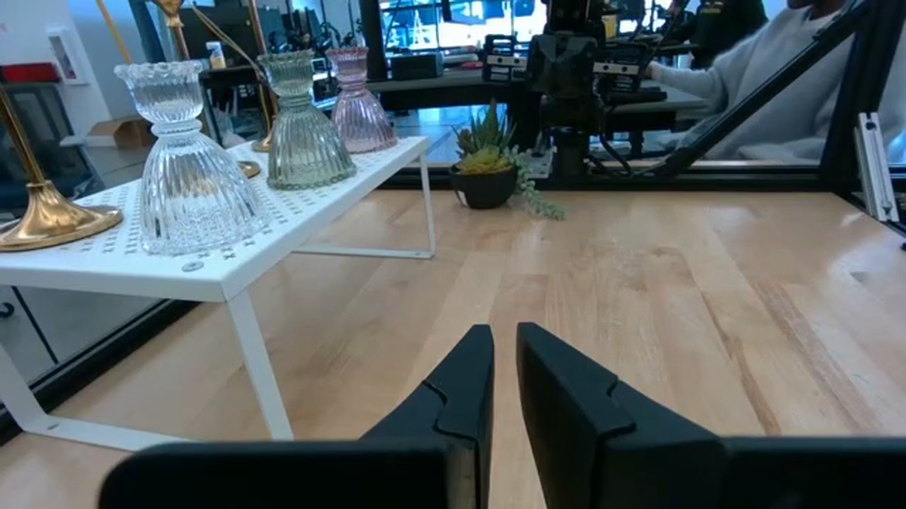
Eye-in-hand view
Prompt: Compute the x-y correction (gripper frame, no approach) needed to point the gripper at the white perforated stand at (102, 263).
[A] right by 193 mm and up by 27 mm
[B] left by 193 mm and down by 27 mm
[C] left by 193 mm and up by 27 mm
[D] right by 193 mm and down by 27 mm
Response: B

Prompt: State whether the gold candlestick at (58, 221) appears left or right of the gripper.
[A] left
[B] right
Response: A

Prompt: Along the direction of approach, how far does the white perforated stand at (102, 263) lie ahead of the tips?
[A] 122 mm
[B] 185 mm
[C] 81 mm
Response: A

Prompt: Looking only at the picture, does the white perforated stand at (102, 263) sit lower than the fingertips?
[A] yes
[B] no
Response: B

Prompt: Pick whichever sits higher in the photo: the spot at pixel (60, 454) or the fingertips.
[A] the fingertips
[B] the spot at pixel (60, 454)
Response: A

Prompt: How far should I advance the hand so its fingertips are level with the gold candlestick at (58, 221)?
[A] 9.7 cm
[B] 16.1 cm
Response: B

